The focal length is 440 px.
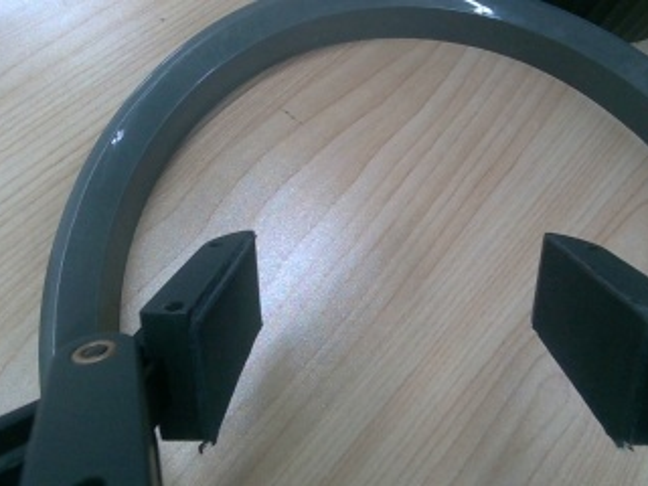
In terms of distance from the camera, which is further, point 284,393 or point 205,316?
point 284,393

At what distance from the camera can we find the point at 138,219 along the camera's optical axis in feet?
0.512

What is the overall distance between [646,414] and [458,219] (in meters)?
0.102

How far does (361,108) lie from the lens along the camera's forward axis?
180 mm

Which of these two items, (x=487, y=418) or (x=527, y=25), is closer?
(x=487, y=418)

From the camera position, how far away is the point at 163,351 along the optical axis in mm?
73

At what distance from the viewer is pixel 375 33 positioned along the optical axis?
0.631 ft

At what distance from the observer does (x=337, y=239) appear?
0.519 feet

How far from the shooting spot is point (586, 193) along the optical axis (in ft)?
0.557

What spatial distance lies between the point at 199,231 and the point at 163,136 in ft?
0.117

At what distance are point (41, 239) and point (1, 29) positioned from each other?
0.097m

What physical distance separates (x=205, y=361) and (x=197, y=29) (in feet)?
0.543

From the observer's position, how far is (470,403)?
0.453ft

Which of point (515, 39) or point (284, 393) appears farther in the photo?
point (515, 39)

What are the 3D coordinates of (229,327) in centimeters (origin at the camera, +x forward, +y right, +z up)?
(8.7, -1.8, -1.6)

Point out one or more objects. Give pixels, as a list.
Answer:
- grey ring [102, 173]

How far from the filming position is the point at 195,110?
0.551 ft

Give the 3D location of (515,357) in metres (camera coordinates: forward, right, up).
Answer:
(0.144, 0.065, -0.039)
